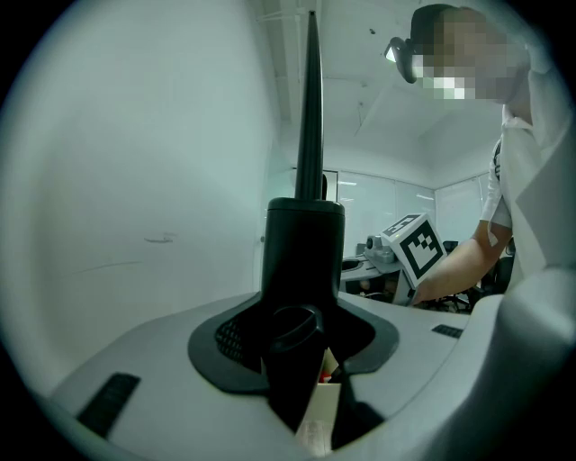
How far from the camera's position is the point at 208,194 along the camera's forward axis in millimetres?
649

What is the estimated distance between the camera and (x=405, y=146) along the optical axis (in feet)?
6.549

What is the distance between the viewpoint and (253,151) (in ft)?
3.784

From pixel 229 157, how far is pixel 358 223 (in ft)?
6.921

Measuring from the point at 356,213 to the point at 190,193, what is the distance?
2278 millimetres

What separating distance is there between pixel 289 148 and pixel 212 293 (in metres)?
2.436

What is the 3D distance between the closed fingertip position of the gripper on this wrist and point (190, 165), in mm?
680

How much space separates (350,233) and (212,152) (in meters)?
2.165

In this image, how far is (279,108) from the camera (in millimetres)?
1883

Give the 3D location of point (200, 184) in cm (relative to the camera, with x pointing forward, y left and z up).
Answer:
(57.9, 43.5, 21.9)

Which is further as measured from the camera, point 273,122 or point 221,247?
point 273,122

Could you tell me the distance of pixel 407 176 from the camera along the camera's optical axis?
6.613 ft

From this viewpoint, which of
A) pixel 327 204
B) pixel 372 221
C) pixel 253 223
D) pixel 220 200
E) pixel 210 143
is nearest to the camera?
pixel 327 204

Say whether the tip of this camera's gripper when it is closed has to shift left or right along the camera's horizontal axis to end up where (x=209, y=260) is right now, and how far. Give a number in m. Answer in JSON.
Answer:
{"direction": "left", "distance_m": 0.458}

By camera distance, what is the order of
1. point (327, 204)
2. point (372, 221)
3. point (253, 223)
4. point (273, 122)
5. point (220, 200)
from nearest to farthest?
point (327, 204), point (220, 200), point (253, 223), point (273, 122), point (372, 221)

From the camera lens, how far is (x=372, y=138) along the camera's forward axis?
2087mm

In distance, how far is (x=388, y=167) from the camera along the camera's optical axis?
2065 millimetres

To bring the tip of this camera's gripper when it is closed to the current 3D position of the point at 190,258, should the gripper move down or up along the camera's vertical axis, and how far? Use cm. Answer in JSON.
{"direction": "down", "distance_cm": 8.8}

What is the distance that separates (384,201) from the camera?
2084mm

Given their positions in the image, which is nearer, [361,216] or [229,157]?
[229,157]

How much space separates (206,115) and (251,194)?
0.769 m

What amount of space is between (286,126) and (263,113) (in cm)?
119.3

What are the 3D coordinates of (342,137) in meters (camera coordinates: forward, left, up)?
(2.161, -0.998, 1.710)

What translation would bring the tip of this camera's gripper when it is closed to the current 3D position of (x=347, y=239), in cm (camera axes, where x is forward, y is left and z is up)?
(205.4, -97.7, -12.1)

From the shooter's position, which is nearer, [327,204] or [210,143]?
[327,204]

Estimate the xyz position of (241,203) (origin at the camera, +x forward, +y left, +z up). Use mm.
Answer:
(1051, 382, 207)

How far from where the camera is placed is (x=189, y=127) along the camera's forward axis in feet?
1.416
